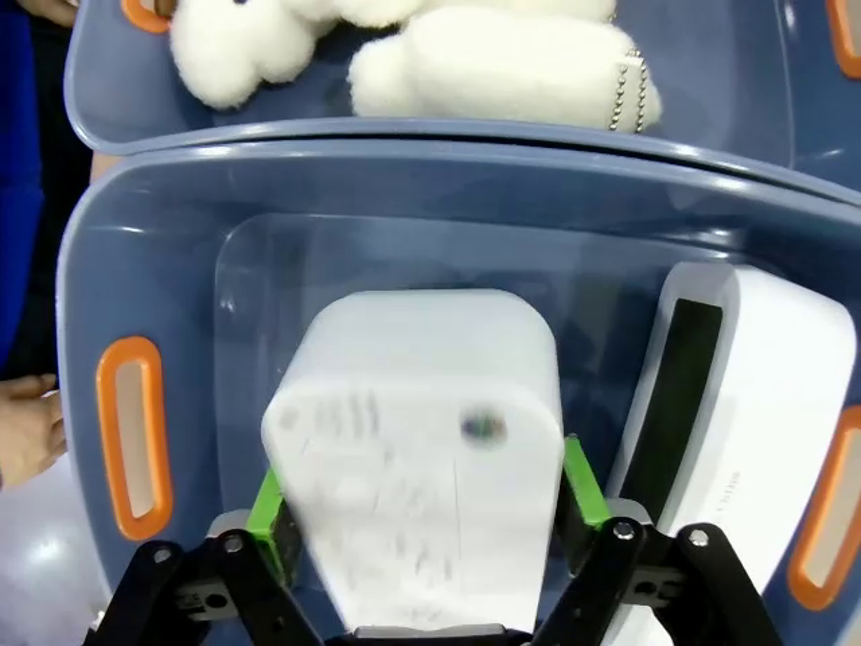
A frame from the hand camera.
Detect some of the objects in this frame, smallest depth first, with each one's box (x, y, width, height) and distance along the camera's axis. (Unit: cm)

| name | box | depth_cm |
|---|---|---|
| white device | [262, 291, 302, 340] | 9.4 |
| white plush toy | [350, 7, 312, 125] | 10.4 |
| white device | [605, 262, 251, 383] | 11.2 |
| white plush toy | [171, 0, 164, 109] | 14.4 |
| blue plastic bin | [66, 0, 729, 167] | 16.1 |
| blue plastic bin | [58, 137, 803, 509] | 19.8 |

